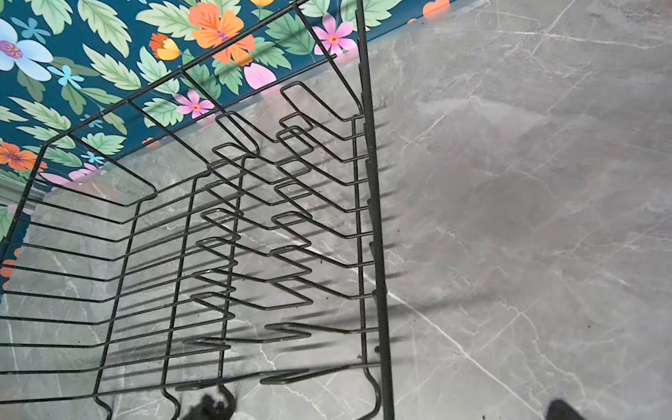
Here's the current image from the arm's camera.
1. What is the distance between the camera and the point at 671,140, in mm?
The depth is 218 mm.
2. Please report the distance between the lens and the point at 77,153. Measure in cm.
Maybe 67.4 cm.
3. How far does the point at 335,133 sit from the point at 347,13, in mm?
Roughly 145 mm in a straight line.
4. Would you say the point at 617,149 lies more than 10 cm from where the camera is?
Yep.
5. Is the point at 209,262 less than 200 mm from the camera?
Nope.
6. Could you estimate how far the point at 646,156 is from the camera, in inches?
That's 8.8 in.
